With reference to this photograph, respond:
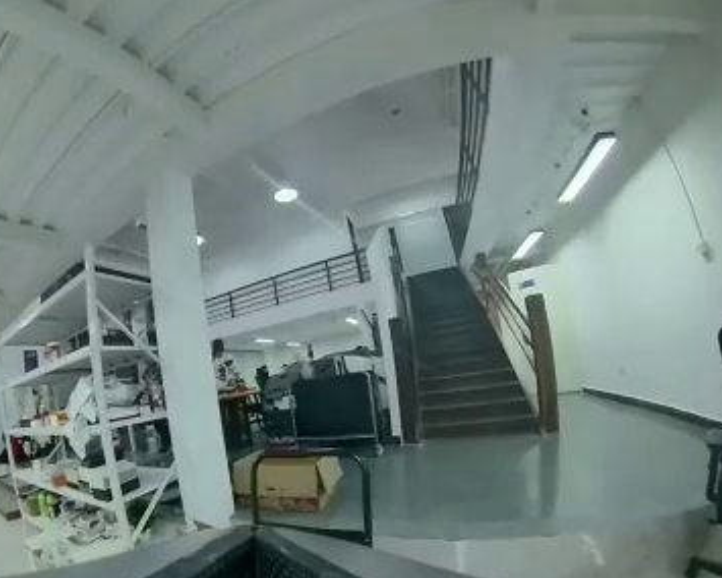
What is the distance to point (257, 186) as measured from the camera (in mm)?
6591

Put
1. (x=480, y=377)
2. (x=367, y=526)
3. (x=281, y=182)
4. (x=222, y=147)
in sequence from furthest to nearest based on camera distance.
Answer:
(x=281, y=182) > (x=480, y=377) > (x=222, y=147) > (x=367, y=526)

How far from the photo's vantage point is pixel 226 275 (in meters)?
8.533

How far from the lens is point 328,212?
27.588 ft

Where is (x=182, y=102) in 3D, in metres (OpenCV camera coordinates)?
(-0.951, -1.183, 1.595)

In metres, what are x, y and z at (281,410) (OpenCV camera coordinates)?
(-0.926, 1.466, 3.472)

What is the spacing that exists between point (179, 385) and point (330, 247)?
7.001 meters

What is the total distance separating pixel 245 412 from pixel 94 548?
139.47 inches

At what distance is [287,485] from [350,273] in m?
6.687

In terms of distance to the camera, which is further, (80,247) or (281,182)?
(281,182)

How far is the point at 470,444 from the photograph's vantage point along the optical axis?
2677 mm

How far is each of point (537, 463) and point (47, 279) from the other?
4.995 meters

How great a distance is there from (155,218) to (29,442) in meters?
5.277

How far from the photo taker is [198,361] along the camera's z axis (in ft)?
5.316

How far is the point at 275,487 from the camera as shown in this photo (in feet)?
5.114

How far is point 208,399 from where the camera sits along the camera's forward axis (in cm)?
159.4

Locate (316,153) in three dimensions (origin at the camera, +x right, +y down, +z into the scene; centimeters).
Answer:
(-79.8, -281.3, 645.4)

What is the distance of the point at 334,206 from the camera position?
828.8cm

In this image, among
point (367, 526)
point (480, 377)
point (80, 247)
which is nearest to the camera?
point (367, 526)

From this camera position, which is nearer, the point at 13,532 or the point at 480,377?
the point at 13,532

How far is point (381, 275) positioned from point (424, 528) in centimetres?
288.3

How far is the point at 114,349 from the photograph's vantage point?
127.4cm

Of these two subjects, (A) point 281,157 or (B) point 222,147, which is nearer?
(B) point 222,147
